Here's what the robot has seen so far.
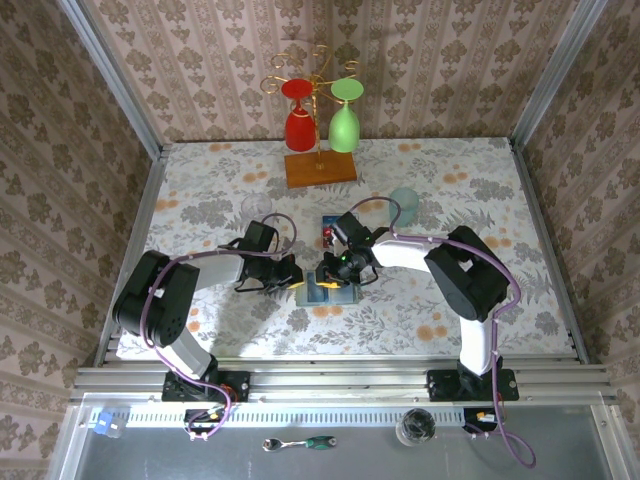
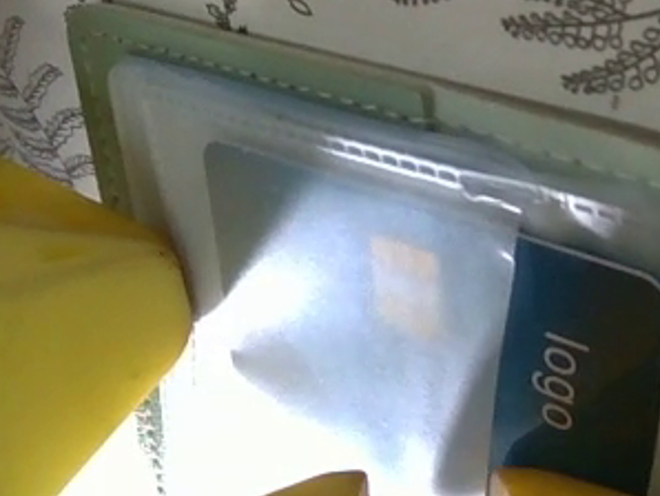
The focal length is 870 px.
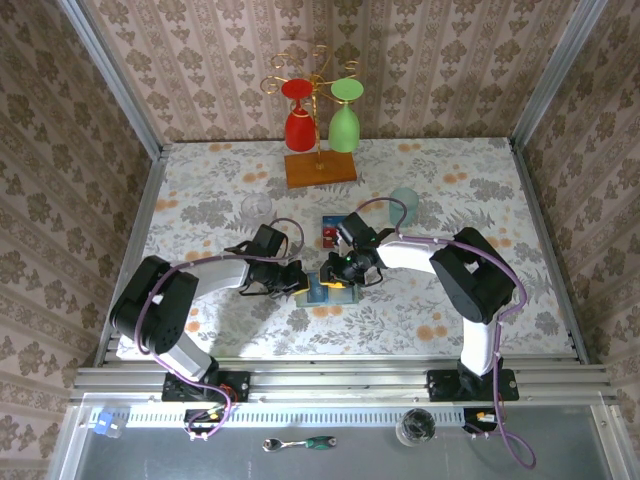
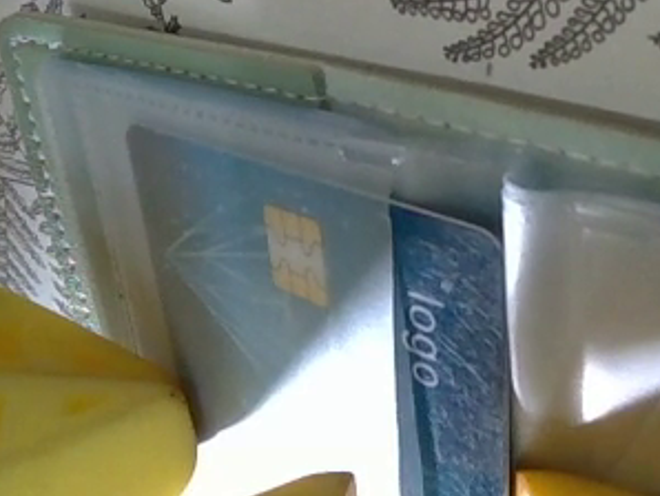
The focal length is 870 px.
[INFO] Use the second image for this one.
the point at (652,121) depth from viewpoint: 67 millimeters
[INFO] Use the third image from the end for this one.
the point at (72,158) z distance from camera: 140 millimeters
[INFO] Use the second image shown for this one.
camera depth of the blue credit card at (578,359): 80 millimeters
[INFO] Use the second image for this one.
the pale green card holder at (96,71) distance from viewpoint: 119 millimeters
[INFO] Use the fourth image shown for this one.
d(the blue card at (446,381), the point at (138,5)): 61 millimeters
